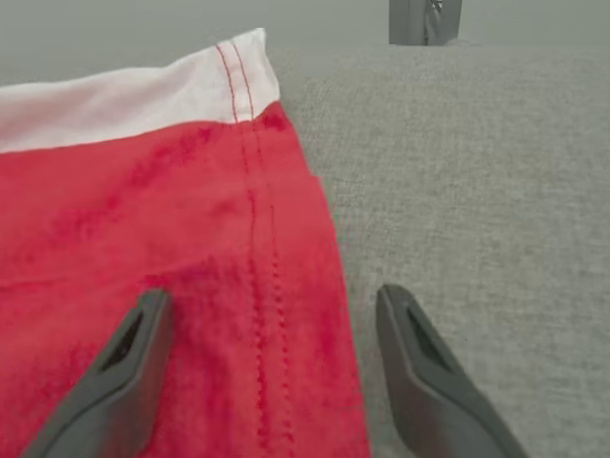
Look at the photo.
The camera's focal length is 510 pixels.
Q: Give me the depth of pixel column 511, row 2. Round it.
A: 48 cm.
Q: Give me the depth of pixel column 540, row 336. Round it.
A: 11 cm.
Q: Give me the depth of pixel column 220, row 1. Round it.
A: 53 cm.
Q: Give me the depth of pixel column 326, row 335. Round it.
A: 10 cm.
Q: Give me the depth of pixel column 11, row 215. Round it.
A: 14 cm.
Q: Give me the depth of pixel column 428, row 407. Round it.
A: 8 cm.
